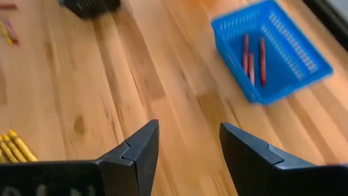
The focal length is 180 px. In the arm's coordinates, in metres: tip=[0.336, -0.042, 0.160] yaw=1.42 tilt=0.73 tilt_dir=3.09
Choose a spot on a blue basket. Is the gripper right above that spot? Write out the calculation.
Blue basket: pixel (278, 60)
Spot straight below the gripper: (194, 150)
Error right in the picture: about 0.149 m
Error up in the picture: about 0.148 m
Picture right, in the arm's axes = (cos(yaw), sin(yaw)) = (cos(1.42), sin(1.42)) = (0.150, 0.989)
Picture up, in the arm's axes = (-sin(yaw), cos(yaw)) = (-0.989, 0.150)
Move = error right * picture right + error up * picture up = 0.149 * (0.150, 0.989) + 0.148 * (-0.989, 0.150) = (-0.124, 0.170) m
New position = tip + move = (0.336, -0.042) + (-0.124, 0.170) = (0.212, 0.128) m
Length of the move = sqrt((-0.124)^2 + 0.170^2) = 0.210 m
Lined up (within 0.02 m)? 0.210 >= 0.02, so no
